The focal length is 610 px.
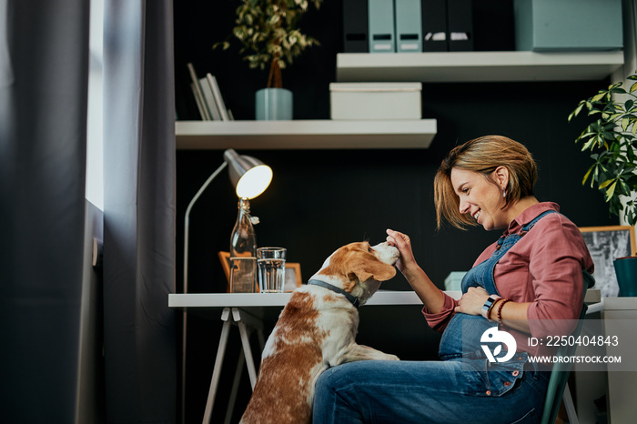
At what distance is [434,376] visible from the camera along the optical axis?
1.37m

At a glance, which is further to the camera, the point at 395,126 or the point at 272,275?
the point at 395,126

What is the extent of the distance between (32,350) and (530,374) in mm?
1178

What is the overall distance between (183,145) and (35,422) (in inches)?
65.5

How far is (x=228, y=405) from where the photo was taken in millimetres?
2568

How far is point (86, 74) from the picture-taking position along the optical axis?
5.58 feet

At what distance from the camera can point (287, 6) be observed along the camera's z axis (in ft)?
9.34

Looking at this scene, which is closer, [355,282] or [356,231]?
[355,282]

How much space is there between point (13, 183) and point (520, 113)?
2.40 m

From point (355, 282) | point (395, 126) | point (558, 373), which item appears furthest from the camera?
point (395, 126)

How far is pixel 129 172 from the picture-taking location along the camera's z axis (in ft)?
6.81

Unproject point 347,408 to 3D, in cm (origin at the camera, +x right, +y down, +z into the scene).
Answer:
(6, 44, 136)

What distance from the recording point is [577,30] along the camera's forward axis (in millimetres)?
2750

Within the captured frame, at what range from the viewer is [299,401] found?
60.0 inches

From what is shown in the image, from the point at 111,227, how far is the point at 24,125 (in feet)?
2.02

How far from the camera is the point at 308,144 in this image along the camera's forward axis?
2908 millimetres

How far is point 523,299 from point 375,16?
1.78m

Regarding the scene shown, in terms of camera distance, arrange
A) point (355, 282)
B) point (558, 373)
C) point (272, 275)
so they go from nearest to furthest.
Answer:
point (558, 373) → point (355, 282) → point (272, 275)

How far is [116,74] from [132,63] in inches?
2.7

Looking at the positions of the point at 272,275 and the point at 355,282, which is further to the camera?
the point at 272,275

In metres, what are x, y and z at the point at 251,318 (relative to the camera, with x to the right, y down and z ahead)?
(-0.26, 0.41, 2.35)

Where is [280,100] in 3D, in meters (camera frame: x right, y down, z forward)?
(-0.18, -0.52, 2.82)

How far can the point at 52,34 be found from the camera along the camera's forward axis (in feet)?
5.25
